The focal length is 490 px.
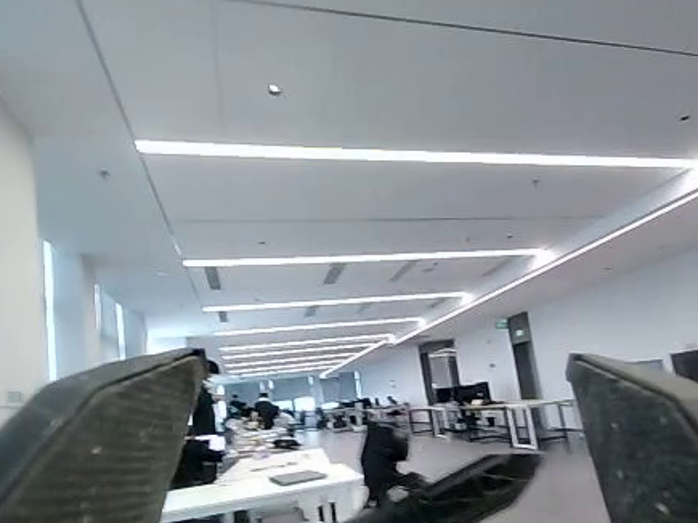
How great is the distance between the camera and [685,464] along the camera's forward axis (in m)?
0.057

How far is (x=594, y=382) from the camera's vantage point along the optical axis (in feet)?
0.262

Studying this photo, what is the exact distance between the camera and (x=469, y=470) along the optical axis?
259 millimetres

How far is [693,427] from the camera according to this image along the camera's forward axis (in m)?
0.057

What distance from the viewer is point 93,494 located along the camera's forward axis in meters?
0.066

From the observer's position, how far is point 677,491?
0.058 metres

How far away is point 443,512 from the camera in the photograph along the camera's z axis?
256 millimetres

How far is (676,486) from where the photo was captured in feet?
0.191
